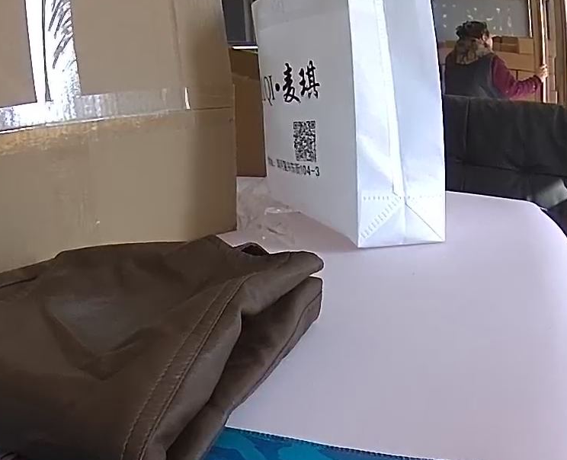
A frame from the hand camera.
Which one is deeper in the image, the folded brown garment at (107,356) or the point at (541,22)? The point at (541,22), it's more distant.
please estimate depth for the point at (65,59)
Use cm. I'd estimate 48.7 cm.
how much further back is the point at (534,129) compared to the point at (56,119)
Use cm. The point at (534,129) sits 106.9 cm further back.
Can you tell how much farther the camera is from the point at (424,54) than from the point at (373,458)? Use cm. by 31.9 cm
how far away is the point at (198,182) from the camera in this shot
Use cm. I'd say 61.5 cm.
